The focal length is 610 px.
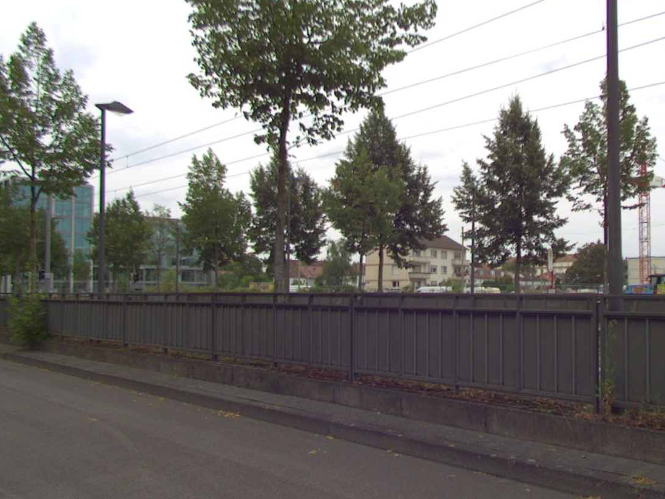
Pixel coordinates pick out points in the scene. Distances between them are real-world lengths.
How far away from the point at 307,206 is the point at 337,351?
39.3m

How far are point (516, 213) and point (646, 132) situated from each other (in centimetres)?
1428

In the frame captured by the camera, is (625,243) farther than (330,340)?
No

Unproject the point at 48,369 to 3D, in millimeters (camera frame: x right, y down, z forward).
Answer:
(-4953, 2061, 11222)

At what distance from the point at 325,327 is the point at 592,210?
12013 mm

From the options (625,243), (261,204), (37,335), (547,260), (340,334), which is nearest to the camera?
(625,243)

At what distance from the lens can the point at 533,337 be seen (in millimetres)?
5037

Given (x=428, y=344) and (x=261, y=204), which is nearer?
(x=428, y=344)

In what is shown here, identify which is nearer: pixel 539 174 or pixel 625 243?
pixel 625 243

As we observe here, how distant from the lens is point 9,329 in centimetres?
1597

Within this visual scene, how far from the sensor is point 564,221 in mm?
30639

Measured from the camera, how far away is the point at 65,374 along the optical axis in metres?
10.5

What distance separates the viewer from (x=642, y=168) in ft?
51.8

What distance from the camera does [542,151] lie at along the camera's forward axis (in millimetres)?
29060

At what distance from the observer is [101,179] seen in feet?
39.9

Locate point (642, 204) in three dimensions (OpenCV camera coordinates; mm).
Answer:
(8485, -1193, 15803)

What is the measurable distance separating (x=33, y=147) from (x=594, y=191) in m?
14.5

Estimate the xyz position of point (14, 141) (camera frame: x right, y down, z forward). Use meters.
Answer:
(-7.32, -2.42, 15.08)

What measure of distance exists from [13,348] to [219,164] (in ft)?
59.2

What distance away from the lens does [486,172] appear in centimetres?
3094

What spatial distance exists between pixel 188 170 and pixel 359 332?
1014 inches

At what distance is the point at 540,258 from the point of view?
30.7 m

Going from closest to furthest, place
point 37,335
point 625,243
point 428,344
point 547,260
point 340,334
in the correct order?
point 625,243 < point 428,344 < point 340,334 < point 37,335 < point 547,260
